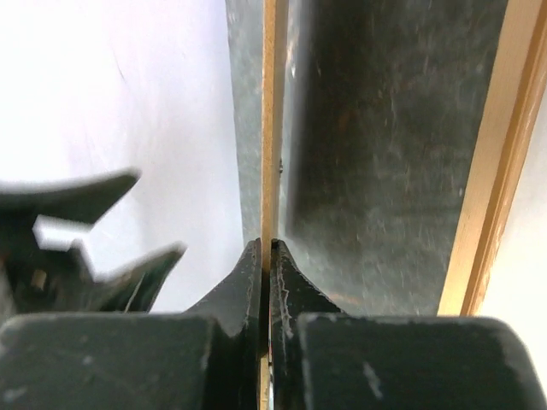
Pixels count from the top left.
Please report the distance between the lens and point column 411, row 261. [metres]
0.276
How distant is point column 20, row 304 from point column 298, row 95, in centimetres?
30.0
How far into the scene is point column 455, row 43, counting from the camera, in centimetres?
21.6
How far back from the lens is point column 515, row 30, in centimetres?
16.7
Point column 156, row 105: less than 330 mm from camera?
no
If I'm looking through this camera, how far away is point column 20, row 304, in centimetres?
26.1
